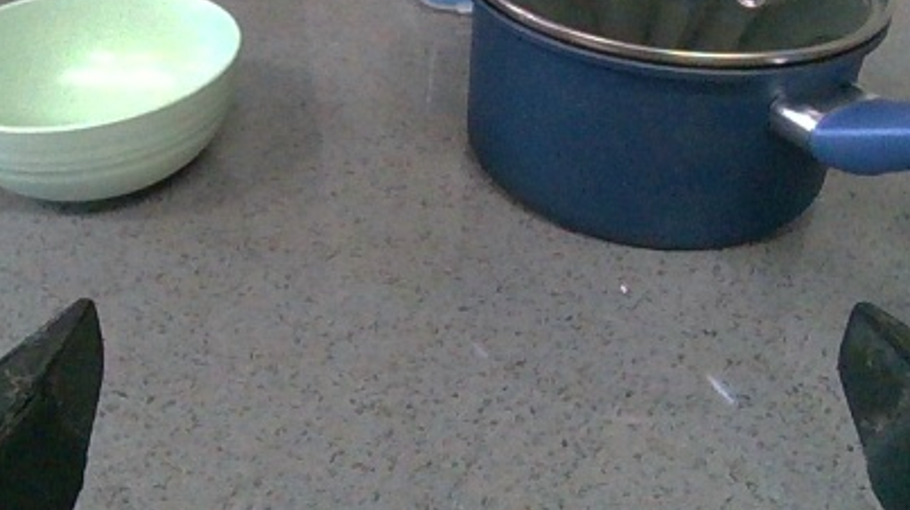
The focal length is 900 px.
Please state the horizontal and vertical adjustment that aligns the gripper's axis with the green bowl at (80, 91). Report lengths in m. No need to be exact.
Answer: To line the gripper up with the green bowl at (80, 91) in its own frame, it should move 0.16 m to the left and 0.14 m down.
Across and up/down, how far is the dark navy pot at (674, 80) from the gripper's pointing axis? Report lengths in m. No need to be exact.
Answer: Move 0.09 m to the right and 0.08 m down.
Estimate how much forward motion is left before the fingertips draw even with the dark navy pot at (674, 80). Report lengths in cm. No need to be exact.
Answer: Approximately 21 cm.
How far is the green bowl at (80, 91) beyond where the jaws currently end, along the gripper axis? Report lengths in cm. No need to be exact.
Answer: I'd say 31 cm.
